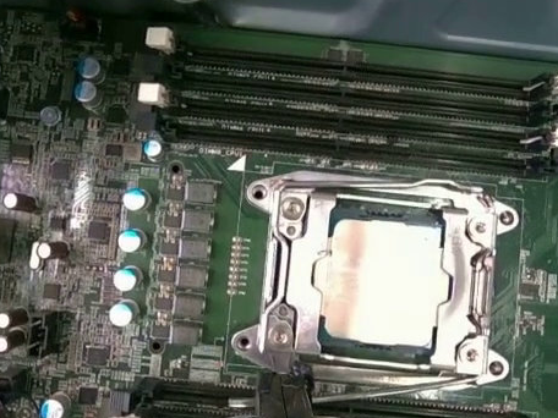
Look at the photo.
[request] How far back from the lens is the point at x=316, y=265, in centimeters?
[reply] 17.7 cm from the camera.
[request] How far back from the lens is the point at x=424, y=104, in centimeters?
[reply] 18.6 cm from the camera.
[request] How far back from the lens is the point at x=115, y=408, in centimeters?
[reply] 15.7 cm from the camera.
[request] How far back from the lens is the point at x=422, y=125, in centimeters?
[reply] 18.6 cm from the camera.
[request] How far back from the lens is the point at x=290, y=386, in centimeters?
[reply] 14.0 cm from the camera.
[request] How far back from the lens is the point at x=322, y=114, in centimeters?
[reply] 18.2 cm from the camera.
